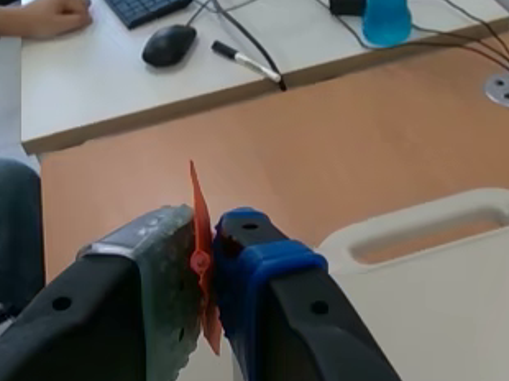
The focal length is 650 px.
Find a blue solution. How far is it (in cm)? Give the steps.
Pixel: (388, 20)
Edge pixels: (365, 10), (408, 10)
Size in pixels = 408 − 365 = 43 px
Actual size ≈ 5.7 cm
Distance = focal length × actual size ÷ size in pixels = 650 × 5.7 ÷ 43 = 86.2 cm
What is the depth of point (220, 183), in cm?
74.6
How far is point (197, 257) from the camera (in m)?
0.12
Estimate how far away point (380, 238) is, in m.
0.38
